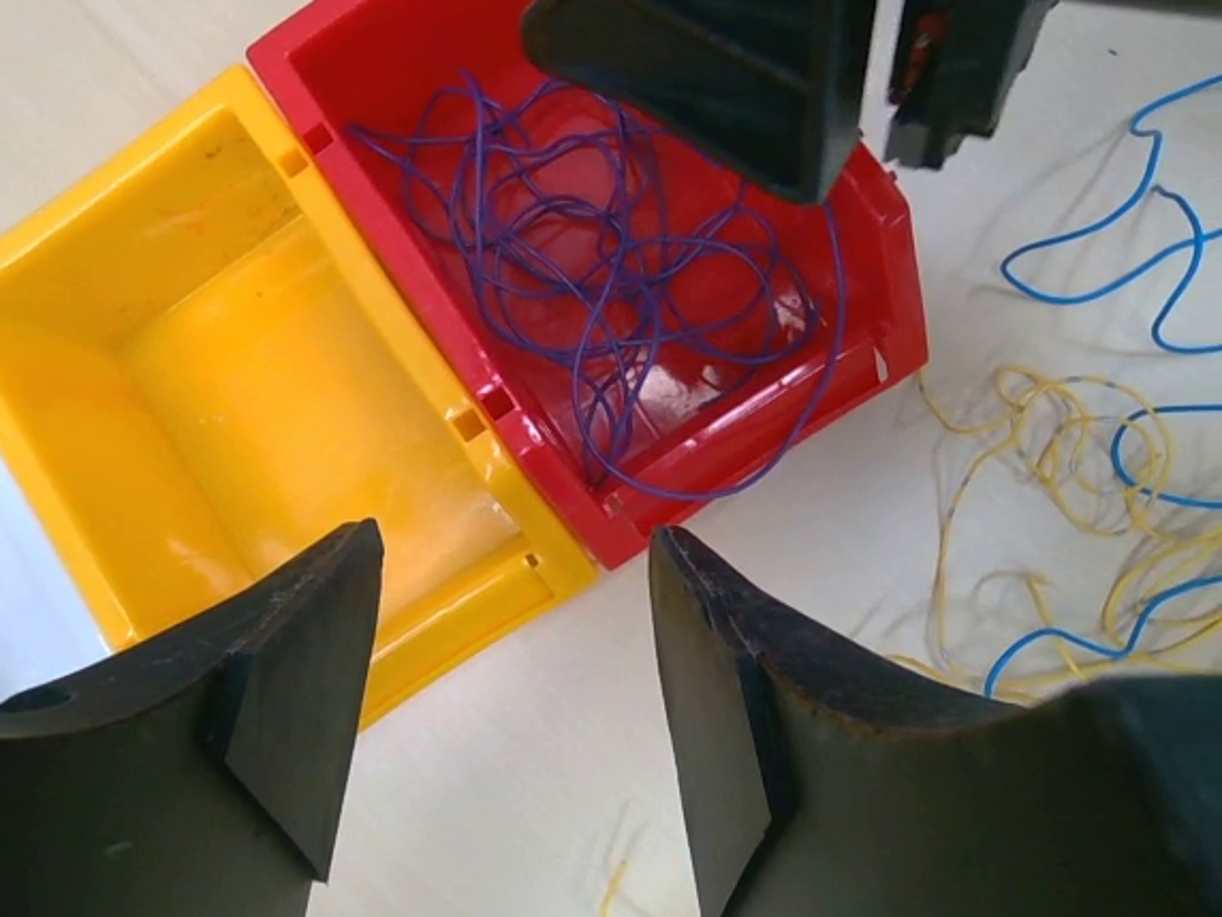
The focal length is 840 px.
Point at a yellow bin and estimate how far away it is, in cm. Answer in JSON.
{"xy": [199, 372], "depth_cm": 31.1}
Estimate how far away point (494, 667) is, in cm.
29.9
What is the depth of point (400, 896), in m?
0.300
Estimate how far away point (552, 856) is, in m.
0.294
